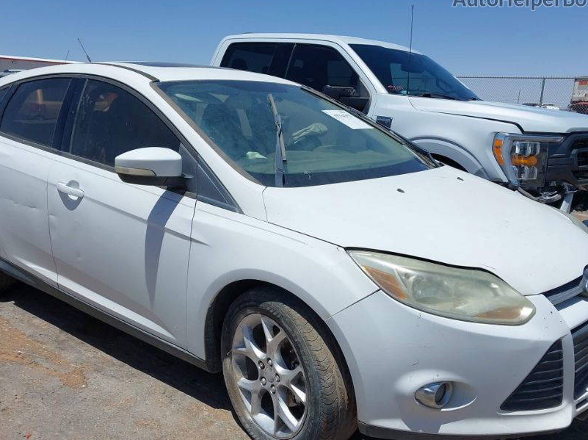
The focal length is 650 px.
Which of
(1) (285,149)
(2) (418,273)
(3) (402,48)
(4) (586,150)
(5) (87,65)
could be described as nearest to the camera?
(2) (418,273)

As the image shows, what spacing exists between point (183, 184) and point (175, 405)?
1.14 metres

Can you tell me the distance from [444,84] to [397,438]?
4.92 metres

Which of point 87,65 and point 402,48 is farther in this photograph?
point 402,48

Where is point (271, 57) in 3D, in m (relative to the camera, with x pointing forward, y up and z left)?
(7.10, 1.76, 0.25)

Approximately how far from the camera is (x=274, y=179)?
301 centimetres

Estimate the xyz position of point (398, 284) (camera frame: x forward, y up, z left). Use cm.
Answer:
(246, -25, -40)

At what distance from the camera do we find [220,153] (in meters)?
3.09

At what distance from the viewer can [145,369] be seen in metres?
3.71

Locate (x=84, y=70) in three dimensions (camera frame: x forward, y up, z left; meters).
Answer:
(3.90, 0.89, 1.25)

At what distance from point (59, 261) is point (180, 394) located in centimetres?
107

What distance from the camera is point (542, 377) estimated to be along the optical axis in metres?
2.51

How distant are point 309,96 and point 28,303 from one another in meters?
2.51

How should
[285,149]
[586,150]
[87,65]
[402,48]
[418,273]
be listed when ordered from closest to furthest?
1. [418,273]
2. [285,149]
3. [87,65]
4. [586,150]
5. [402,48]

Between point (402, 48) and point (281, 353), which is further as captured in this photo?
point (402, 48)

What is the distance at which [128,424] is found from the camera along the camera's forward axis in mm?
3103

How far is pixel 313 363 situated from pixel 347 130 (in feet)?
5.72

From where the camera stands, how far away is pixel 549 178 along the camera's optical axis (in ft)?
18.6

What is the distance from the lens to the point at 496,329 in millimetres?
2420

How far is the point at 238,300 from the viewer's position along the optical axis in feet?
9.35

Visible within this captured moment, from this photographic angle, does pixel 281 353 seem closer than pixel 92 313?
Yes

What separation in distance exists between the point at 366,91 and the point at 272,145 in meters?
3.20

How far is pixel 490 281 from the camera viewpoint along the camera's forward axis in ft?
8.32
